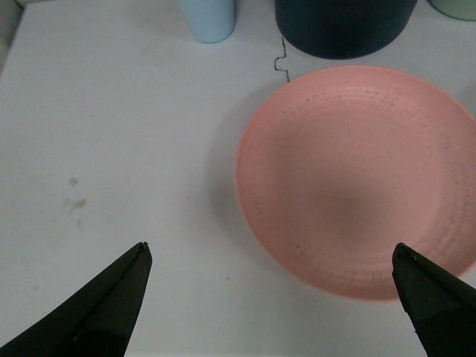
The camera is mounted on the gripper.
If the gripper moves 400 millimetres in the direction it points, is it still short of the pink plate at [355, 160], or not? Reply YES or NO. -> NO
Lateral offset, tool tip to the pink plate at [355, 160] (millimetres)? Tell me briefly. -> About 110 millimetres to the right, I think.
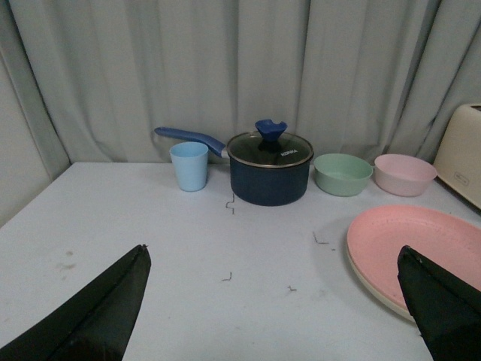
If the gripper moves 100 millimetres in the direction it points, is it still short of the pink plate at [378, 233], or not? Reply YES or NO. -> YES
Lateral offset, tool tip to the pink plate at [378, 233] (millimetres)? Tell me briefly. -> About 216 millimetres to the right, I think.
